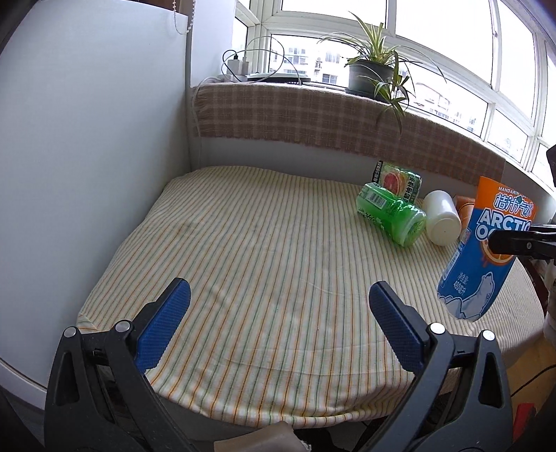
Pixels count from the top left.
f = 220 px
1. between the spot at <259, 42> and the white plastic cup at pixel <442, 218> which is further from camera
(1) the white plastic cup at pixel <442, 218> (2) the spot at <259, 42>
2
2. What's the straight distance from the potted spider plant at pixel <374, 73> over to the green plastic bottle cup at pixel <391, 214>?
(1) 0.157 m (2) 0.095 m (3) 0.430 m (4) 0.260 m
3
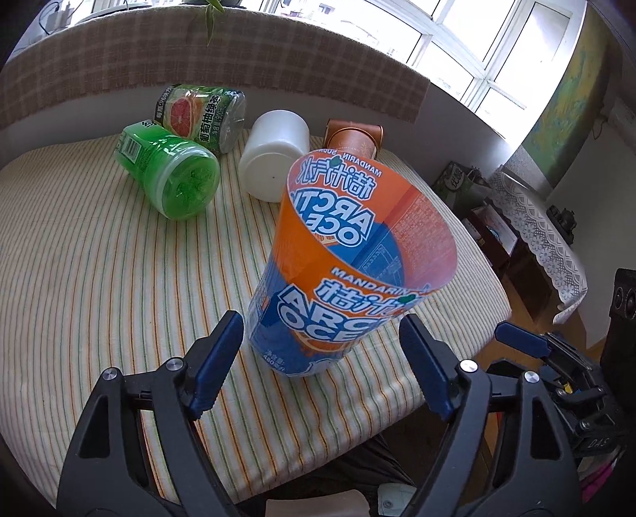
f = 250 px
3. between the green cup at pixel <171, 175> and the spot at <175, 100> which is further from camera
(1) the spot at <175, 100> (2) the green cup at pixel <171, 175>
1
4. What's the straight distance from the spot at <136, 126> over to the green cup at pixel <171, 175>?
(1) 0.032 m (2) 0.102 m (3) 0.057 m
2
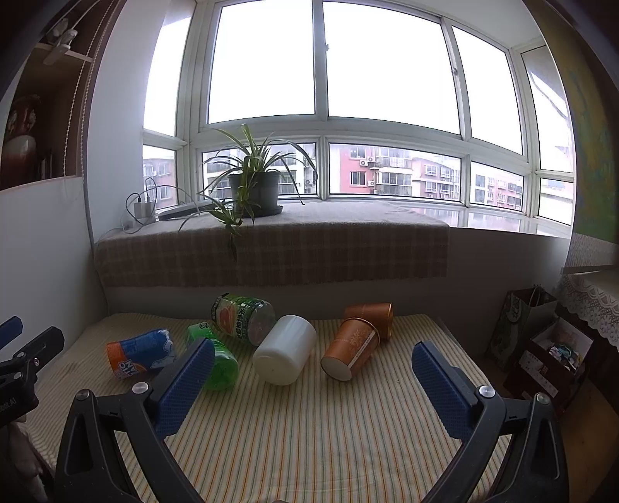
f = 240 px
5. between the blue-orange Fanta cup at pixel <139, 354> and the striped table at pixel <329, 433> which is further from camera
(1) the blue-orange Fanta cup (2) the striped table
1
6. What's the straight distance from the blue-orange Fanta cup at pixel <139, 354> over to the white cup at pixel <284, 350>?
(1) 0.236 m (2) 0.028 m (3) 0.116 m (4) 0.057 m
1
